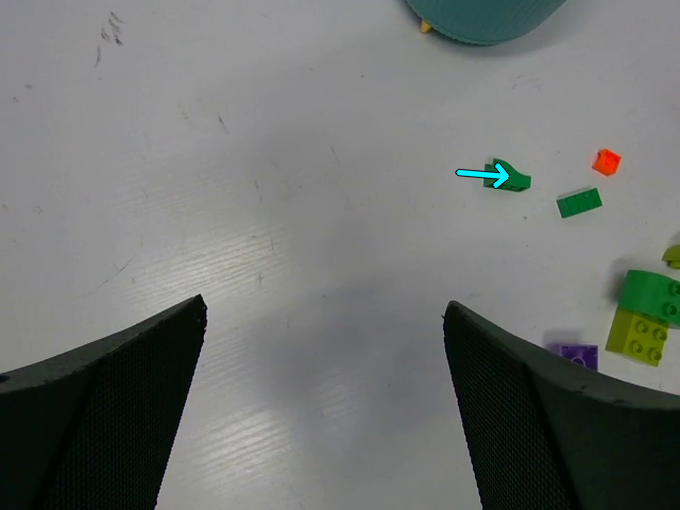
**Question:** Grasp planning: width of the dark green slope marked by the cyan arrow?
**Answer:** 19 mm

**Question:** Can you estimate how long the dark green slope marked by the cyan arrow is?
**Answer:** 36 mm

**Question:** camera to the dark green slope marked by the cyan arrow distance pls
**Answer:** 320 mm

